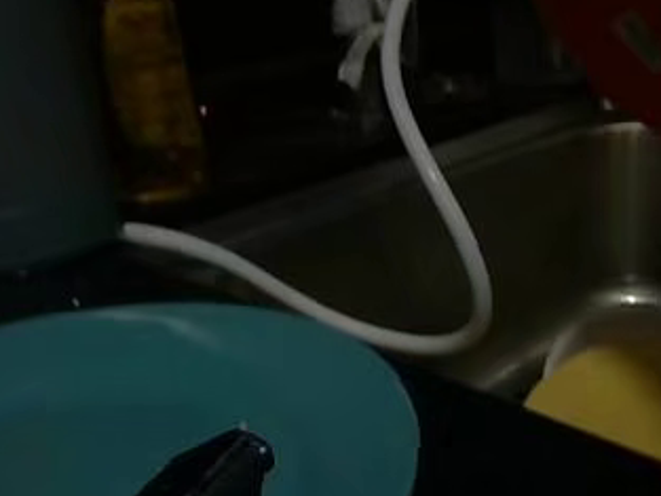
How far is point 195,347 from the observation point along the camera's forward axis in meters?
0.325

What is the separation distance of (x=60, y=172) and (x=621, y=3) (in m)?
0.290

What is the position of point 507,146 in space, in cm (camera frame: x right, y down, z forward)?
(14.8, -8.5, 71.0)

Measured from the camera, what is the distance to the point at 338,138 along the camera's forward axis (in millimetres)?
667

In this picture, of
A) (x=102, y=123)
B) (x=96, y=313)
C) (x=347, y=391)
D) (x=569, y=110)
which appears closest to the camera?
(x=347, y=391)

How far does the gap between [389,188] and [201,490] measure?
0.548 metres

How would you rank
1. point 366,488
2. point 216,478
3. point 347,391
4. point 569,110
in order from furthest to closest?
point 569,110 → point 347,391 → point 366,488 → point 216,478

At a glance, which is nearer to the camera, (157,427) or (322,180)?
(157,427)

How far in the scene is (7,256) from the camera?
0.465m

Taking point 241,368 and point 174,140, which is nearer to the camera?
point 241,368

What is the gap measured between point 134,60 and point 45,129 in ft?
0.344

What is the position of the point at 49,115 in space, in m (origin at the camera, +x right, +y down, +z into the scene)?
(-0.138, -0.065, 0.463)

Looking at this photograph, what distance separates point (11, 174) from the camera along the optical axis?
0.458m

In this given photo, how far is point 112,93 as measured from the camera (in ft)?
1.823

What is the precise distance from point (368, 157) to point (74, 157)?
23.4 cm

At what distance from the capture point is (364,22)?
0.660m

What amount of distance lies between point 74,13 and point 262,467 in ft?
1.370

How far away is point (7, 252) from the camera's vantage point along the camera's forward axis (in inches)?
18.28

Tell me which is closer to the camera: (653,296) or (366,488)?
(366,488)

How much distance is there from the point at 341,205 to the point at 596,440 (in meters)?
0.382

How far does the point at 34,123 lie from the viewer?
45.9 cm

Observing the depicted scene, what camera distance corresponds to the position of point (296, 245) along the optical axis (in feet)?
1.911

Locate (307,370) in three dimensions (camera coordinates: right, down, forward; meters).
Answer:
(-0.007, 0.041, 0.289)
